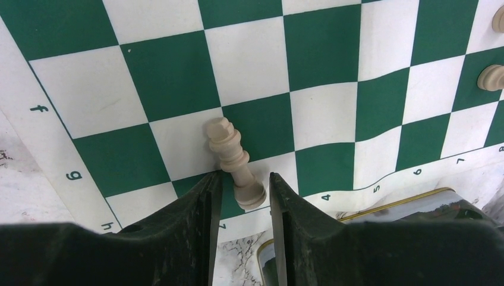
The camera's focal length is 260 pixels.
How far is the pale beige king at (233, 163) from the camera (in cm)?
14.3
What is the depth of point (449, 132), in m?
0.177
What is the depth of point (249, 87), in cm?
13.1
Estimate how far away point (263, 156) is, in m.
0.152
